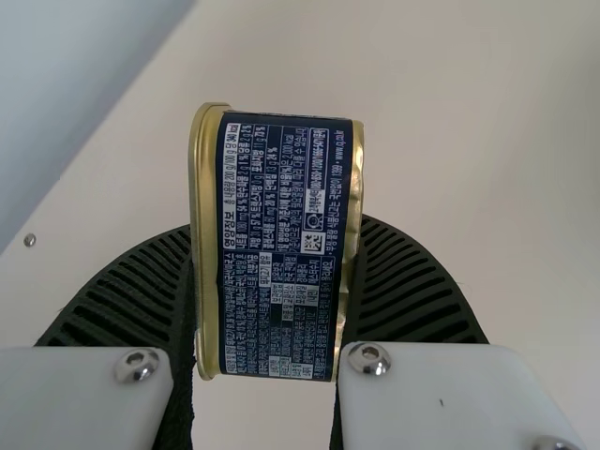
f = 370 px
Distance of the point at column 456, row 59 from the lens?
31.0cm
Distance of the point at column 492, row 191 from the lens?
28.7cm
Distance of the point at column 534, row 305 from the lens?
26.8cm
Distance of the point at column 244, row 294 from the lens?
11.0cm
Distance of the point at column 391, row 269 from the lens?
10.3cm
